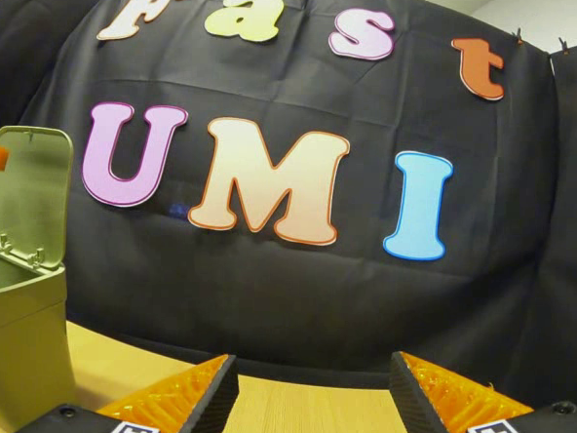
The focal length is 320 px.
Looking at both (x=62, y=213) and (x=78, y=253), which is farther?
(x=78, y=253)

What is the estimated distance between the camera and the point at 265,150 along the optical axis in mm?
773

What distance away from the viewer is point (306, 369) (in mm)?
778

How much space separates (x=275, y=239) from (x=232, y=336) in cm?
30.9

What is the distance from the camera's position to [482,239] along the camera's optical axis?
0.775 meters

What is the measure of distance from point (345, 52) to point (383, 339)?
3.009 feet

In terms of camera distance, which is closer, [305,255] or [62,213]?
[62,213]

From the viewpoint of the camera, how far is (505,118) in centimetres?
80.2

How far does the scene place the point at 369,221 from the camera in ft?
2.544

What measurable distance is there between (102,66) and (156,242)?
64.6 centimetres

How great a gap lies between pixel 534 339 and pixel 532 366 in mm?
104

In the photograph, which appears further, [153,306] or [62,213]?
[153,306]

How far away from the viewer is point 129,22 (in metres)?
0.763

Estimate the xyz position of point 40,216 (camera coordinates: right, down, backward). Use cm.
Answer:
(-33.2, -1.0, -33.3)

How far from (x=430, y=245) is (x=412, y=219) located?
0.091 meters

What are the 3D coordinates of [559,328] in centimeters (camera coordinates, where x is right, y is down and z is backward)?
(82.9, 36.7, -65.9)

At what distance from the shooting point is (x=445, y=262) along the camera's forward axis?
77.9 centimetres

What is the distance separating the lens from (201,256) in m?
0.763

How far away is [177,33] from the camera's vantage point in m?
0.776

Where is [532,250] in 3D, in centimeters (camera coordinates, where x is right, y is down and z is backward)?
(76.4, 10.2, -79.2)

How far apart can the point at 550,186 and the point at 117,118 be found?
1.344 metres
